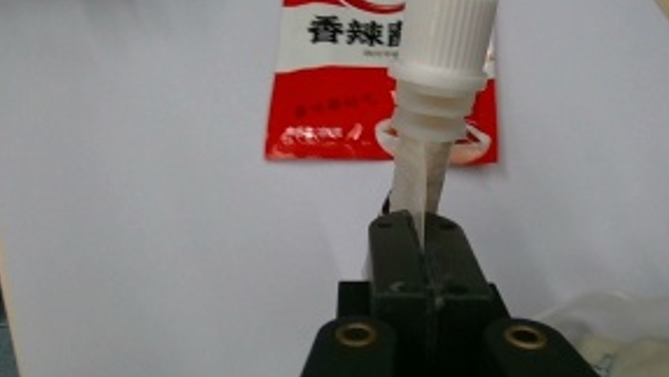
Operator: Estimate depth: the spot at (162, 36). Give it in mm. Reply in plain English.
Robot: About 391 mm.
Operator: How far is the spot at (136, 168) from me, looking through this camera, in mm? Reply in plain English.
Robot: Roughly 351 mm from the viewpoint.
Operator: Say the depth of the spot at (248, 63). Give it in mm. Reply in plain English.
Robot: Estimated at 378 mm.
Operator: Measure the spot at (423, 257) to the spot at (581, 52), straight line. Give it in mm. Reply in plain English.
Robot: Roughly 344 mm.
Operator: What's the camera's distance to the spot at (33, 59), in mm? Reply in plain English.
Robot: I'd estimate 389 mm.
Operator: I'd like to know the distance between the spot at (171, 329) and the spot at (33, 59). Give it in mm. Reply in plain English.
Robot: Straight line: 232 mm.
